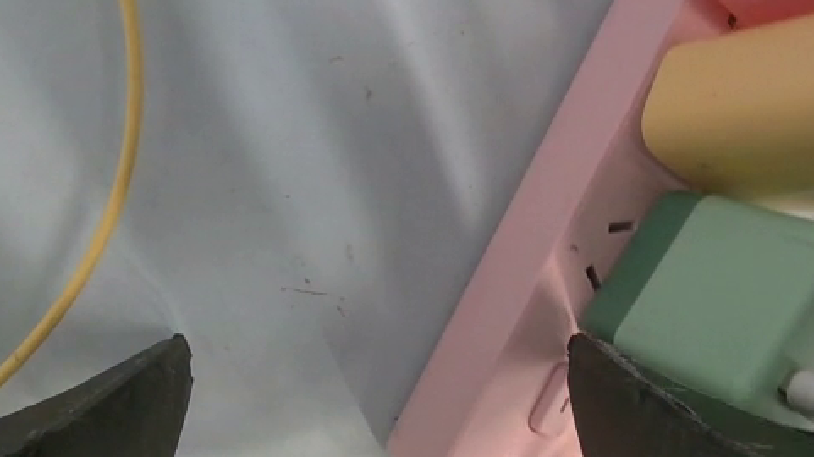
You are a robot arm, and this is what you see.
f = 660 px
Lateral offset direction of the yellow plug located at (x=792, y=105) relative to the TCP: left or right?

right

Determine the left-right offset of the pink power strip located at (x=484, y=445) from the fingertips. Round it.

3 cm to the right

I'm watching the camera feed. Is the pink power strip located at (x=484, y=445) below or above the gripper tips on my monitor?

below

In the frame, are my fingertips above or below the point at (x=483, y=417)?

above

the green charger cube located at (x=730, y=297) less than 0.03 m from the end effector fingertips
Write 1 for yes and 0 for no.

0

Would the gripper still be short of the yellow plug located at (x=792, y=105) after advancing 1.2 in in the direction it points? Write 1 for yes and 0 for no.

0

